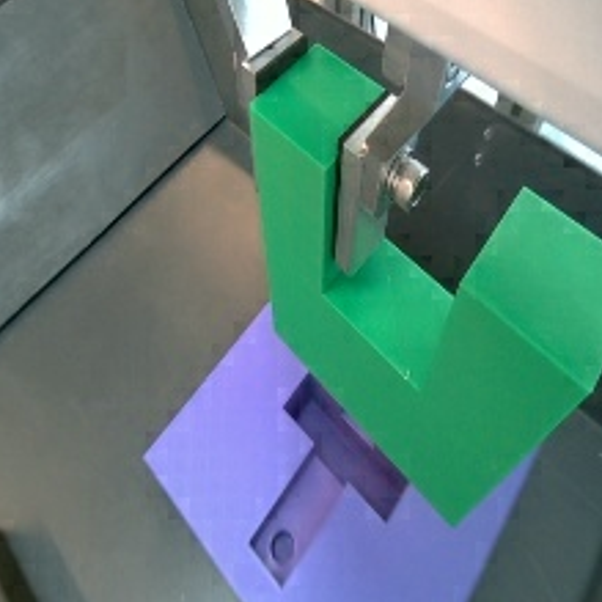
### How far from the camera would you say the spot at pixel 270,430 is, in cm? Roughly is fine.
34

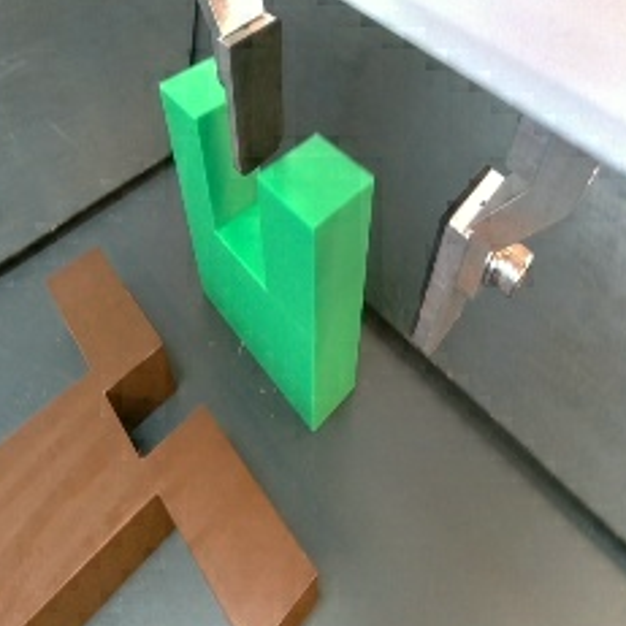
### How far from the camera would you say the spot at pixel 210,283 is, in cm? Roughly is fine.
24

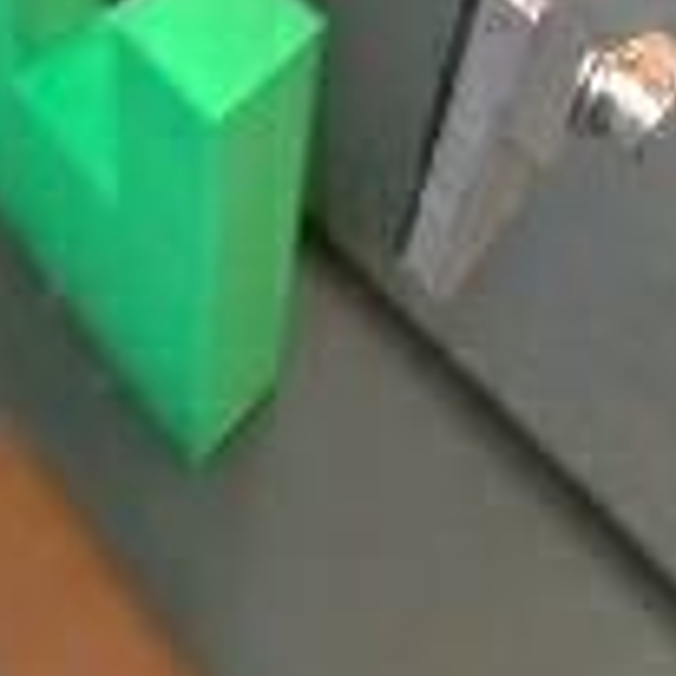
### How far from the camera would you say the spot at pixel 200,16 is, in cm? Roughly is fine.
20

